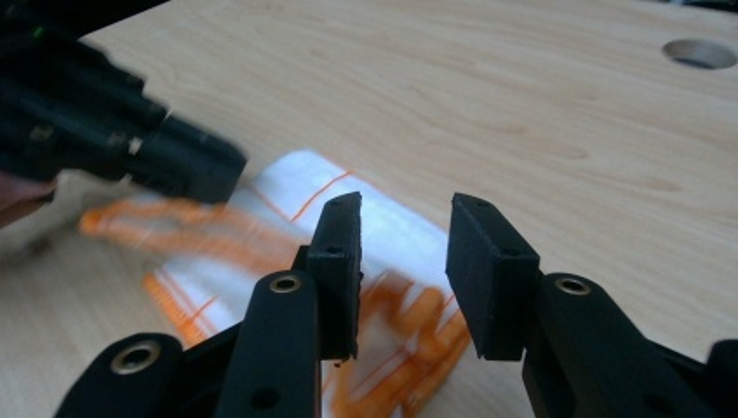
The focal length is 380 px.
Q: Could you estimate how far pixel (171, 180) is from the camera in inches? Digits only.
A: 6
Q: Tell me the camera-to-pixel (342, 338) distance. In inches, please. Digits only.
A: 3
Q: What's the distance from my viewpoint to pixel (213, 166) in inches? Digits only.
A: 7
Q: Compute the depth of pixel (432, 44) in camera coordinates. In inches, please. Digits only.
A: 14
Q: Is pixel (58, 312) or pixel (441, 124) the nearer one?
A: pixel (58, 312)
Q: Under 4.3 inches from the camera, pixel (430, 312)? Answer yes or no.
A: No
